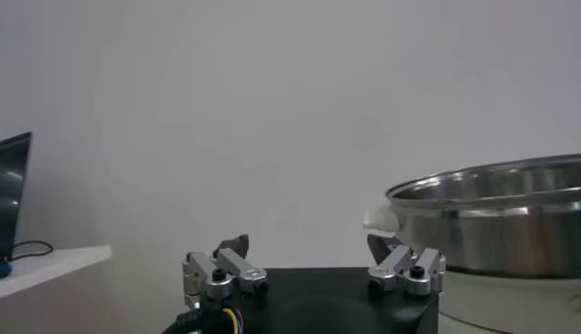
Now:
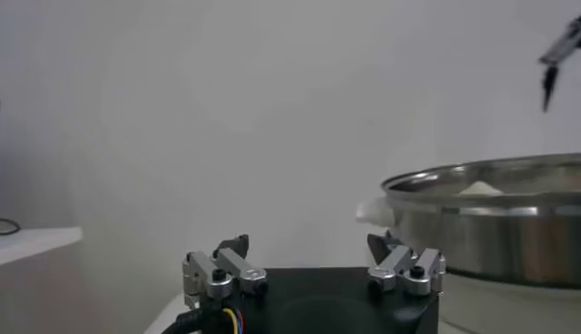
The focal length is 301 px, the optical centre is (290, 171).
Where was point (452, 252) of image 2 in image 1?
[453, 253]
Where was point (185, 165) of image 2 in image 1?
[201, 182]
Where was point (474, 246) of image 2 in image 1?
[473, 245]
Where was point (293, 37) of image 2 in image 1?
[297, 55]
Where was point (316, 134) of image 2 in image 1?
[324, 146]
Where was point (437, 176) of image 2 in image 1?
[437, 182]
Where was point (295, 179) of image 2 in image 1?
[306, 189]
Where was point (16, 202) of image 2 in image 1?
[47, 224]
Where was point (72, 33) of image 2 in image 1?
[93, 65]
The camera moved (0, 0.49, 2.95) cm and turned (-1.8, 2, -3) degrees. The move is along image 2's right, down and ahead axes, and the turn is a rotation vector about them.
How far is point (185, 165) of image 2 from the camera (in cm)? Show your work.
Match in image 1: (201, 182)
Lens distortion: small
Without the rotation = (201, 182) rotated by (1.8, -2, 3) degrees = (189, 168)
Disparity in x = 189 - 185 = 4 px, too small to triangulate
Estimated depth: about 65.9 cm
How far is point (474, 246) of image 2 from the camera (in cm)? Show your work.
Match in image 1: (473, 245)
Lens distortion: small
Without the rotation = (473, 245) rotated by (1.8, -2, 3) degrees = (454, 243)
Disparity in x = 454 - 474 = -20 px
Pixels from centre = 454 - 290 = 164 px
Depth = (focal length * move right - pixels from centre * move ahead) / disparity = (301 * 0 - 164 * 2.95) / (-20) = (0 - 483.8) / (-20) = -483.8 / (-20) = 24.2 cm
